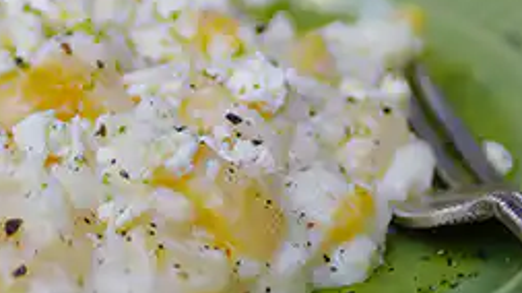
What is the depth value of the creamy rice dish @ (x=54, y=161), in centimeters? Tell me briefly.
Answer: It's 46.3 centimetres away.
